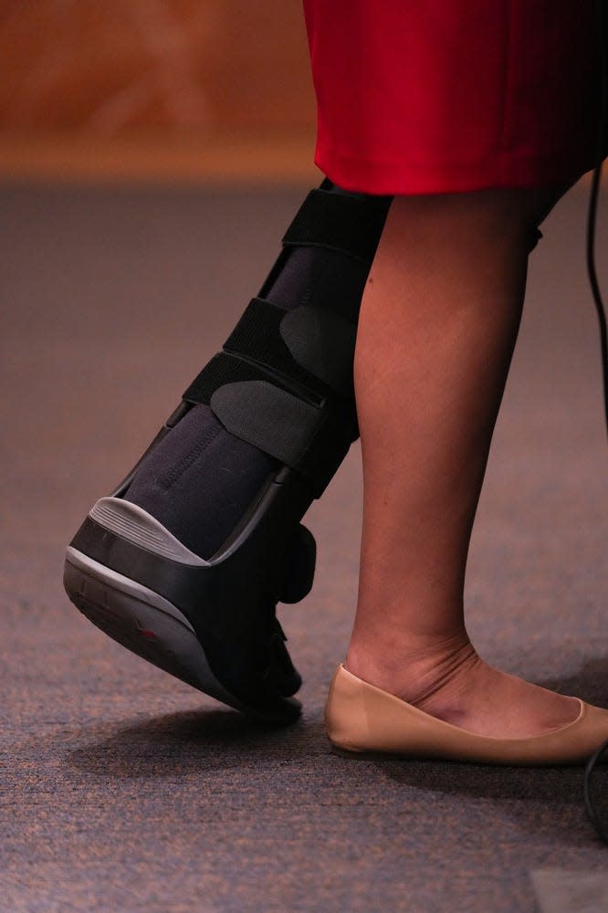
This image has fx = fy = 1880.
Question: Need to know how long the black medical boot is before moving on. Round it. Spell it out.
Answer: forty-one centimetres

